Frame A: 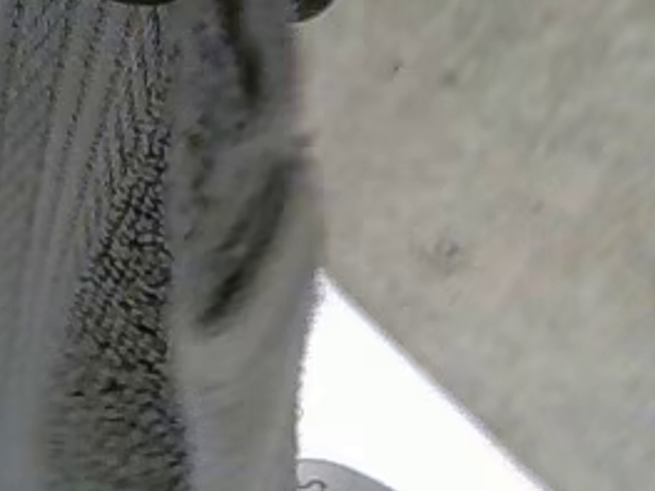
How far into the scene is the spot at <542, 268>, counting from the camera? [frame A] 66.3 centimeters
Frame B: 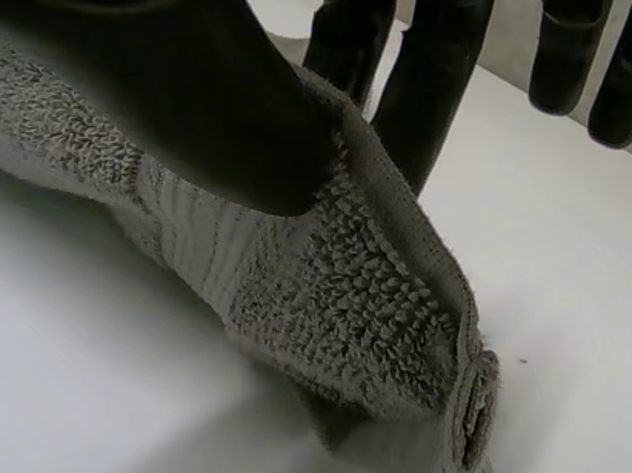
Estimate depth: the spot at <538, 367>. 36.9 centimeters
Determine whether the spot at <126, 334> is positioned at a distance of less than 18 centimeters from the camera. no
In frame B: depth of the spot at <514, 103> 61.4 centimeters
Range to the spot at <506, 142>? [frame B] 54.9 centimeters
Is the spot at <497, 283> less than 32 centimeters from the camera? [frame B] no
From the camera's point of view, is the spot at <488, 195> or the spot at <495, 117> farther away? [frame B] the spot at <495, 117>
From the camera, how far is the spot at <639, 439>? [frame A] 65.2 centimeters
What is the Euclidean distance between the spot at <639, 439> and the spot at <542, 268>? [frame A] 12.1 centimeters
